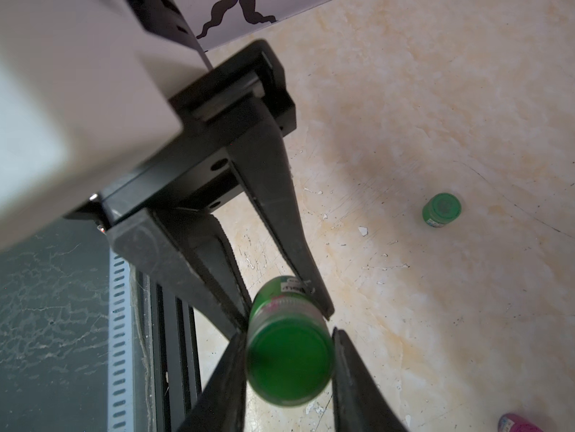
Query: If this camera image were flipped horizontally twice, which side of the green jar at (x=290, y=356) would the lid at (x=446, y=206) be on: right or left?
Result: right
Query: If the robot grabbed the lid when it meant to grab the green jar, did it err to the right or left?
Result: right
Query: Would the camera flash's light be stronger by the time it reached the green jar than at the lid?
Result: yes
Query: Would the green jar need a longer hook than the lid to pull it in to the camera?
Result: no
